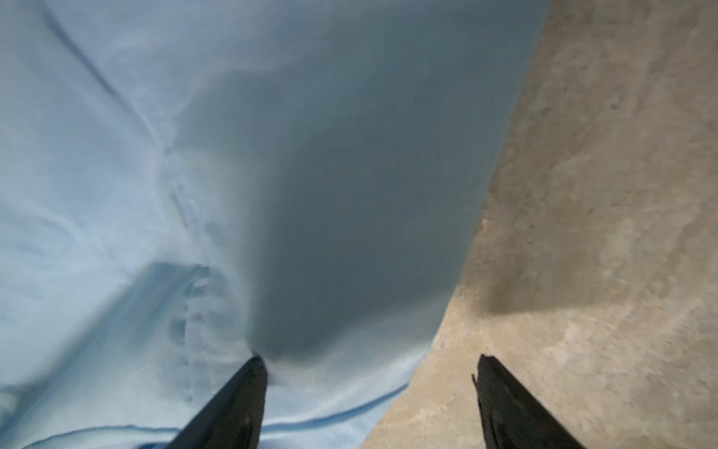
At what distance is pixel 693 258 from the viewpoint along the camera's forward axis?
93mm

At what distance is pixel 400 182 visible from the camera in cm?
9.1

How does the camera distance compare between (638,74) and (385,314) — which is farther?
(385,314)

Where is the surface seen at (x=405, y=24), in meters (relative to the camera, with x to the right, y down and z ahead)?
(0.012, -0.049, 0.072)

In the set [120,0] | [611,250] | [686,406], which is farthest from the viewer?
[686,406]

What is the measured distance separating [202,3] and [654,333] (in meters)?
0.18

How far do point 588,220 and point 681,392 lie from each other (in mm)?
92

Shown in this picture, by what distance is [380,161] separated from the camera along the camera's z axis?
0.09 meters

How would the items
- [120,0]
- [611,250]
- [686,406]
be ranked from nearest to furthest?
[120,0]
[611,250]
[686,406]

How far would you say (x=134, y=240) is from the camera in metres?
0.10

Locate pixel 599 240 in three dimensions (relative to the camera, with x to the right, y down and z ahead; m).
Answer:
(0.081, 0.005, 0.094)

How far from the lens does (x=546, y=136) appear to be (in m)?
0.08

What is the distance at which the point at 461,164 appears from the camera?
8.7 centimetres

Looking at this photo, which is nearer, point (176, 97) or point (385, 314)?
point (176, 97)

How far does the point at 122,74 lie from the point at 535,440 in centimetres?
13.7

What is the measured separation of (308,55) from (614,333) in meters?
0.14

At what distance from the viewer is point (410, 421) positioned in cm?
14.0

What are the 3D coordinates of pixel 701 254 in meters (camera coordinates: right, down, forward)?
(0.115, 0.009, 0.092)

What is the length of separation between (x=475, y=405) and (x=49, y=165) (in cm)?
17.9

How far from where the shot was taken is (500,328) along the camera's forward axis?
11.3 centimetres

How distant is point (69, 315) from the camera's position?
11.4cm

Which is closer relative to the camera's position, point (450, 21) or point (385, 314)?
point (450, 21)

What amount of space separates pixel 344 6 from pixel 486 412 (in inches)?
4.82
